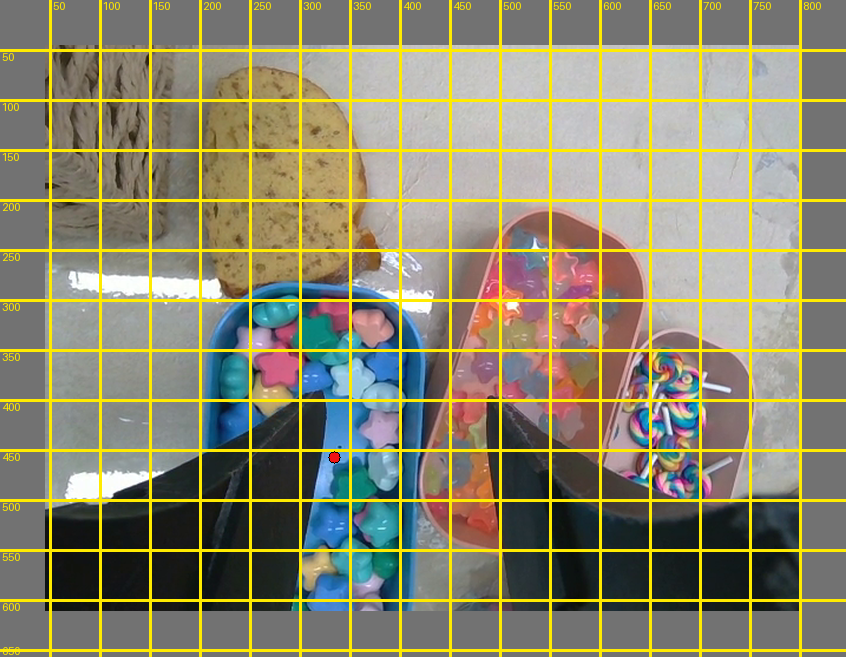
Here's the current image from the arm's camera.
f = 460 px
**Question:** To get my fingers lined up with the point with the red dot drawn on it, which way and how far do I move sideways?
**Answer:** Left by 1.8 inches.

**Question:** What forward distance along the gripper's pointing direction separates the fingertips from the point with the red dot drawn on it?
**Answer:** 1.5 inches.

